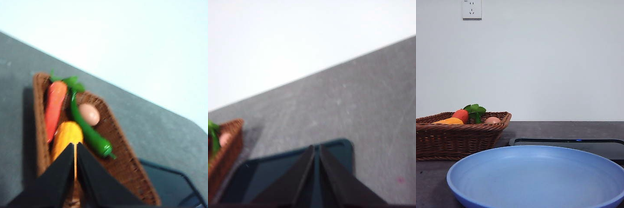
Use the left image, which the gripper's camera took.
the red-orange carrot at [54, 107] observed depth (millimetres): 399
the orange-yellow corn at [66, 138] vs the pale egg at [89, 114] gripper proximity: orange-yellow corn
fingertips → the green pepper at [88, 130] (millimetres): 303
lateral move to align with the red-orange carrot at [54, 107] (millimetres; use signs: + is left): +42
